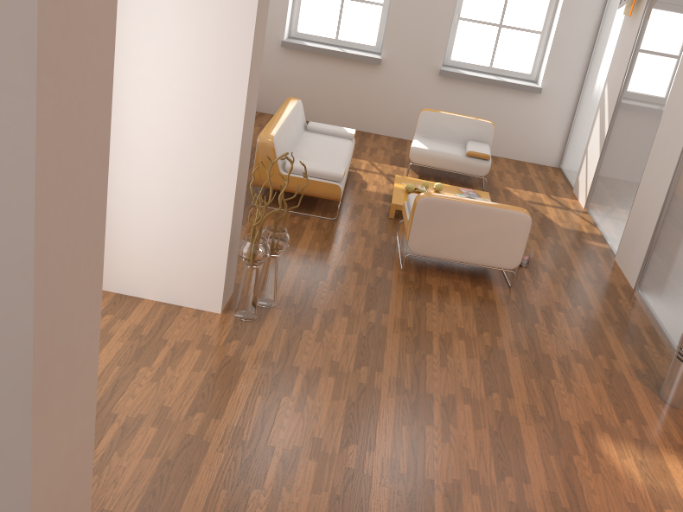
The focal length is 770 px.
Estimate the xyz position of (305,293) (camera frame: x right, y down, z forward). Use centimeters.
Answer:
(-26, 27, 546)

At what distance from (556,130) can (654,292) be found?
4461 mm

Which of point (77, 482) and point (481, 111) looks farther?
point (481, 111)

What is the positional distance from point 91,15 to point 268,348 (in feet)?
9.42

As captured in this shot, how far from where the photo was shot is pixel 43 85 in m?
1.88

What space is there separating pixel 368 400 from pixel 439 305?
1509 millimetres

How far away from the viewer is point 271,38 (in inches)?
399

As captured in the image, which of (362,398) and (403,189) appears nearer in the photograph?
(362,398)

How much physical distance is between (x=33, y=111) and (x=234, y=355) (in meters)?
2.82

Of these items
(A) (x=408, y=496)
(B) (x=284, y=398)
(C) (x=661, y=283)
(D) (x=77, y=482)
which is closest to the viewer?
(D) (x=77, y=482)

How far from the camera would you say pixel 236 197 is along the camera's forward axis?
4.72m

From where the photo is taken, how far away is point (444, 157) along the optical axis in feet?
28.2

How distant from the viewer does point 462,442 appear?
4.09 meters

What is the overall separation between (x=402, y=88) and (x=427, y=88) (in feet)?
1.08

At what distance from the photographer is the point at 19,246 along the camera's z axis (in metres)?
2.01

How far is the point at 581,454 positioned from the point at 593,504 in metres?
0.42

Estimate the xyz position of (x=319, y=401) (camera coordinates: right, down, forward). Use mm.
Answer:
(-122, 802, 4220)

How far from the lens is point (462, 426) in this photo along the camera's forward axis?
4230 mm

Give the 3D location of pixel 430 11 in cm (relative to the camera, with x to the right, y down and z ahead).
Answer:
(113, -312, 981)

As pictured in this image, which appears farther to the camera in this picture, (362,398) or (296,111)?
(296,111)

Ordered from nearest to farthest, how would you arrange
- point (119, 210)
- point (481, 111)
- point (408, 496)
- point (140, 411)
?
point (408, 496) < point (140, 411) < point (119, 210) < point (481, 111)

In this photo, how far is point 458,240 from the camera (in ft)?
19.7

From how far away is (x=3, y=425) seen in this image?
2.22m
